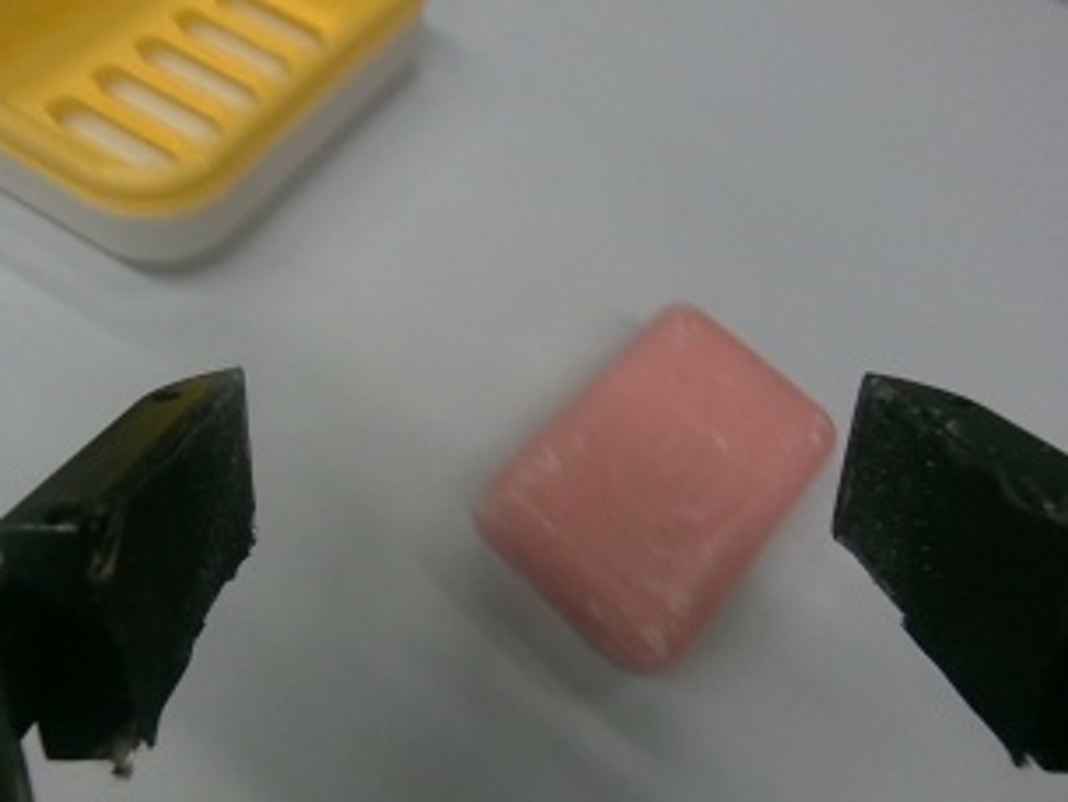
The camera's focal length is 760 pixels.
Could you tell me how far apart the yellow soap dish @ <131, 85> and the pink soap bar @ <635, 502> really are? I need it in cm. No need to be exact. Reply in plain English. The distance from the yellow soap dish @ <131, 85> to the pink soap bar @ <635, 502> is 18 cm.
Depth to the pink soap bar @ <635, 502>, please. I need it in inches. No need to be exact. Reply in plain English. The pink soap bar @ <635, 502> appears at a camera distance of 6 in.
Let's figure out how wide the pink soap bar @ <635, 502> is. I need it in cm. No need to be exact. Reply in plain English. To fit around the pink soap bar @ <635, 502>, the fingers should spread 5 cm.
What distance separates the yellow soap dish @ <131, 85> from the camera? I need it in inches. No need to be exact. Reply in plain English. Looking through the camera, the yellow soap dish @ <131, 85> is about 9 in away.
